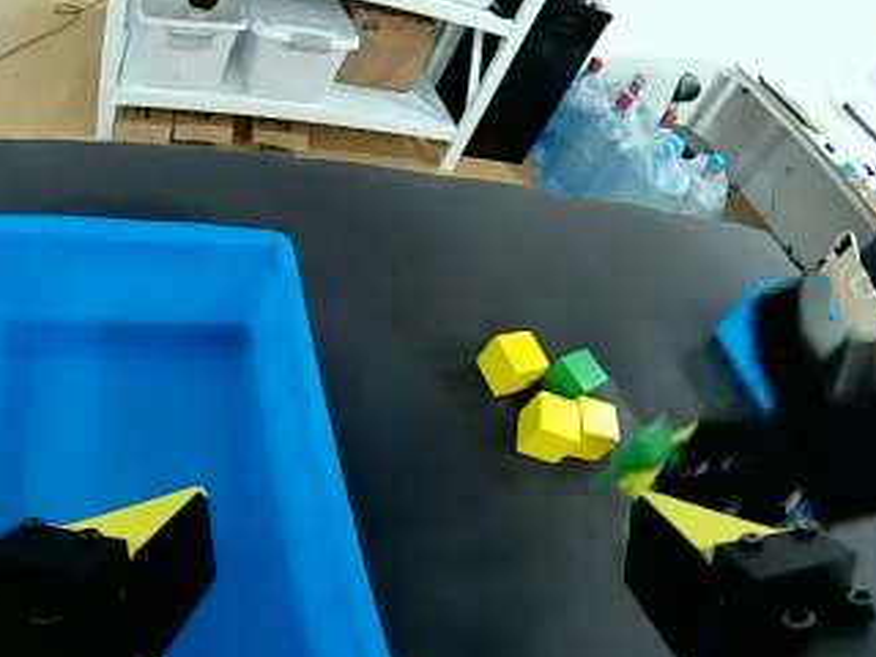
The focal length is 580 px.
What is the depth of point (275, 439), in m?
0.274
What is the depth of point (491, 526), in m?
0.307
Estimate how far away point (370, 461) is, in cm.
30.7
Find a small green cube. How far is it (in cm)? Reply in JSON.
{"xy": [576, 373], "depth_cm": 37.8}
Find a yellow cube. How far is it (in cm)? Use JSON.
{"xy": [510, 359], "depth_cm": 36.4}
